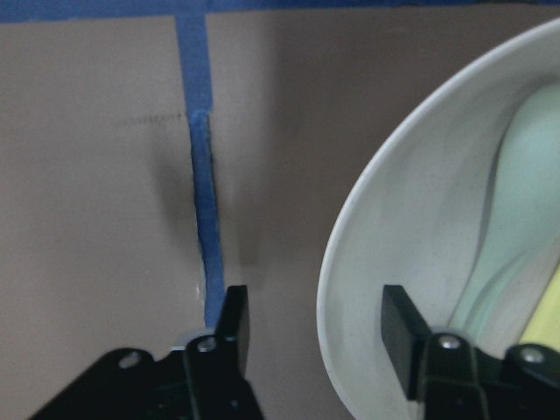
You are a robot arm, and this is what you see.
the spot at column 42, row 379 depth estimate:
7.6 inches.
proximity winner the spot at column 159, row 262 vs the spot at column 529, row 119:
The spot at column 529, row 119.
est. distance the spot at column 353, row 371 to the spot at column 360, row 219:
2.7 inches.
